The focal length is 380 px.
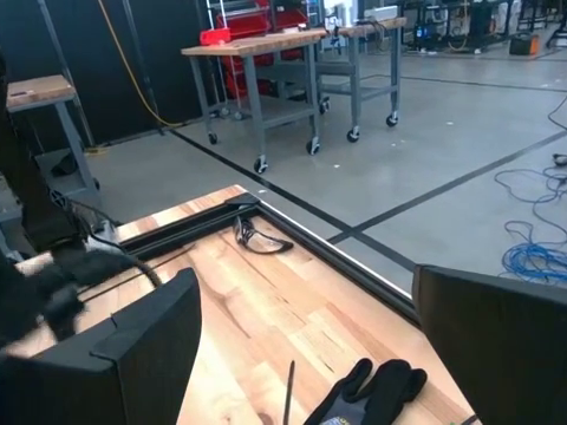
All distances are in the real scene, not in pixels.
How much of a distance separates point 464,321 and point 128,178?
3.66 m

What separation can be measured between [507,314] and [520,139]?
3.69 metres

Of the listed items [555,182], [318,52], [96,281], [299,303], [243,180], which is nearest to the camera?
[96,281]

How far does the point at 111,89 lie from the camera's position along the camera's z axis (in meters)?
4.04

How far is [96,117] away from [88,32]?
838 millimetres

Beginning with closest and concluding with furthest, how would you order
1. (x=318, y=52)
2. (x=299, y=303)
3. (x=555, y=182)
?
(x=299, y=303)
(x=555, y=182)
(x=318, y=52)

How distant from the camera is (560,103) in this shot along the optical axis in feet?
12.50

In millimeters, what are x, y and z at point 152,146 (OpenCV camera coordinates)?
(-1438, -719, 4158)

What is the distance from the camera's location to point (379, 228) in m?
2.27

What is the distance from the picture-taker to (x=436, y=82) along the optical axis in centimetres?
515.7

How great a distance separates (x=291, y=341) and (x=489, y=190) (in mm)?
2432

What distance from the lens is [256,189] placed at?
294.2 cm

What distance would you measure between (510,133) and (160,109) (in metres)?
3.60

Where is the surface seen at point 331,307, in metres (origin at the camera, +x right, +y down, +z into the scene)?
(0.068, 0.136, 0.550)

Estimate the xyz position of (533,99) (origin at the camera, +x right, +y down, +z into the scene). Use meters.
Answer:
(2.592, -1.172, 4.026)

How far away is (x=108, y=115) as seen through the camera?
13.501 ft

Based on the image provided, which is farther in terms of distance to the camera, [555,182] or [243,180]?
[243,180]

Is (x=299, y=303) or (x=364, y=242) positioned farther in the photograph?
(x=364, y=242)

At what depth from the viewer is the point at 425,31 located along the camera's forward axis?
625.4 centimetres

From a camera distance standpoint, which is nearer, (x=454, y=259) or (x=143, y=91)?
(x=454, y=259)

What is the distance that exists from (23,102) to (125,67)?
202.5 centimetres

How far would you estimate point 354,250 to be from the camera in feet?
6.93

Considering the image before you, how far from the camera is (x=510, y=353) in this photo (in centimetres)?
7.6
